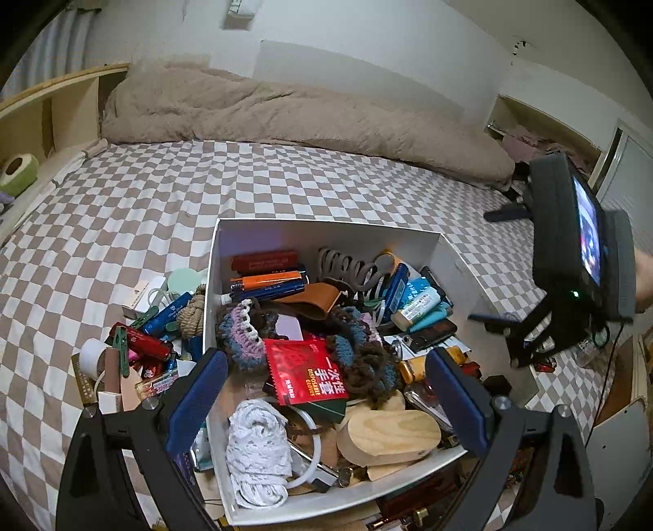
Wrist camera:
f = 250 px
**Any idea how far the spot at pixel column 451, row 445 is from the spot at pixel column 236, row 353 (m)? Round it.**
0.21m

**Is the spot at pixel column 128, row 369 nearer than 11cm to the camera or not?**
No

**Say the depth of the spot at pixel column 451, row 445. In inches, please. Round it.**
7in

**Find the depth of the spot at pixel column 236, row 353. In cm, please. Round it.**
20cm

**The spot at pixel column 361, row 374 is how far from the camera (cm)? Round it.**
20cm

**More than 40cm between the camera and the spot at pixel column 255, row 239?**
No

